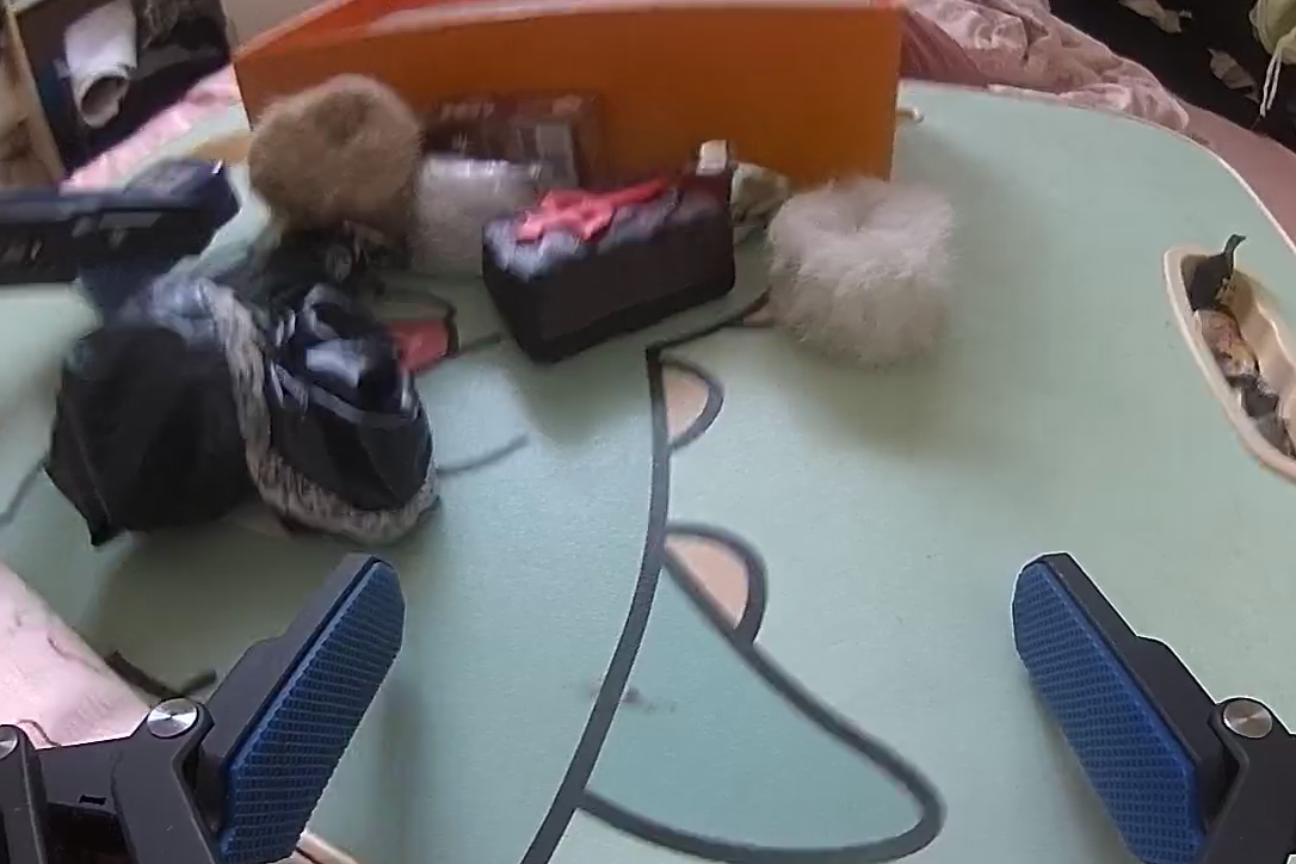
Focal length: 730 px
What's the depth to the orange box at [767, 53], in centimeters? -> 19.7 centimeters
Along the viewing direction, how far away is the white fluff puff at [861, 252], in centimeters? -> 16.1 centimeters
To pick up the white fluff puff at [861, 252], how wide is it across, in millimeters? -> 41 millimeters
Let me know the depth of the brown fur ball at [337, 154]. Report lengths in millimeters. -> 177 millimeters
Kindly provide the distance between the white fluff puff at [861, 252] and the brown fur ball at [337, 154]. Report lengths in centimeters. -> 14.0 centimeters
